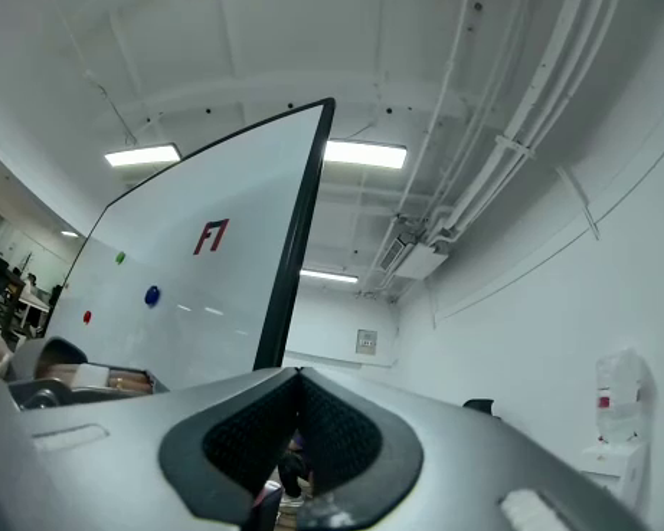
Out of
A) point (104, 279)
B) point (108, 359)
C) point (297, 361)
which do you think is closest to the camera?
point (108, 359)

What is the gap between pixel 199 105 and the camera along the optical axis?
2038 millimetres

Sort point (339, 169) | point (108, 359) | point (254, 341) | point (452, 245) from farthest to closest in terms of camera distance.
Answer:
point (452, 245)
point (339, 169)
point (108, 359)
point (254, 341)

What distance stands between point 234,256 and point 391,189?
2.943 metres

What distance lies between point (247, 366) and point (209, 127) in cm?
326.7

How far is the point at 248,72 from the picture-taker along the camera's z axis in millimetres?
1755

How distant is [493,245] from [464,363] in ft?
4.544

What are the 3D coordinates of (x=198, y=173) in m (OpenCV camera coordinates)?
(-0.302, -0.213, 0.417)

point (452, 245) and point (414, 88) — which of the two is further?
point (452, 245)

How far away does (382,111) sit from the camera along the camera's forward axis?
6.837 feet

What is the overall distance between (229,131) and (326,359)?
4.629 meters

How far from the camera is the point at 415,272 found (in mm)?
3438

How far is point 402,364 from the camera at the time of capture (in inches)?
162.79

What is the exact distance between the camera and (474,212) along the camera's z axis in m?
1.955

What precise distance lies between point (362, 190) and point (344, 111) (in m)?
1.014

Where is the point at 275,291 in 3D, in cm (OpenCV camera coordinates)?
(-5.1, 2.4, 19.2)

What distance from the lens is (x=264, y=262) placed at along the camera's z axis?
0.711ft

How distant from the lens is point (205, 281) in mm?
233

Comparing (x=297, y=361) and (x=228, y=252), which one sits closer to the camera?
(x=228, y=252)

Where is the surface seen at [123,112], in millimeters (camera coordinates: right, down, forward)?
(-3028, -2316, 1932)

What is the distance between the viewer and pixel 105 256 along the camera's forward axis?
0.423m

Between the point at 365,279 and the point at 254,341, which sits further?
the point at 365,279

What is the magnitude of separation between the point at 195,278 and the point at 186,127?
3.342m
